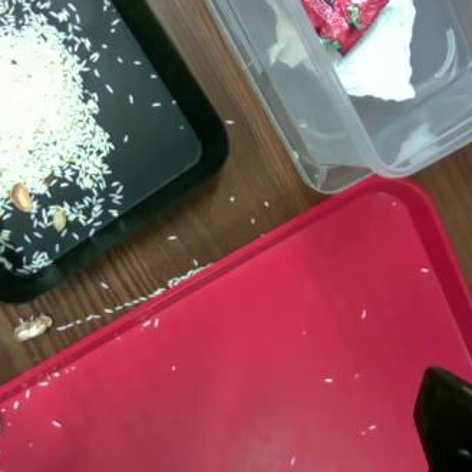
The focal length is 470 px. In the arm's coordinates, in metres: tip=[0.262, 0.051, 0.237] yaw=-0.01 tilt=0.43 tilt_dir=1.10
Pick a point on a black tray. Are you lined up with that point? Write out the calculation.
Black tray: at (158, 118)
Where the gripper would land: (124, 247)
Offset right in the picture ≈ 0.024 m
Offset up in the picture ≈ 0.093 m
Picture right, in the arm's axes = (cos(yaw), sin(yaw)) = (cos(-0.01), sin(-0.01)) = (1.000, -0.010)
Picture up, in the arm's axes = (-sin(yaw), cos(yaw)) = (0.010, 1.000)
Move = offset right · picture right + offset up · picture up = 0.024 · (1.000, -0.010) + 0.093 · (0.010, 1.000) = (0.025, 0.093) m
Target = tip + move = (0.262, 0.051) + (0.025, 0.093) = (0.287, 0.144) m
Length of the move = √(0.025² + 0.093²) = 0.096 m
Lined up (within 0.02 m)? 0.096 ≥ 0.02, so no
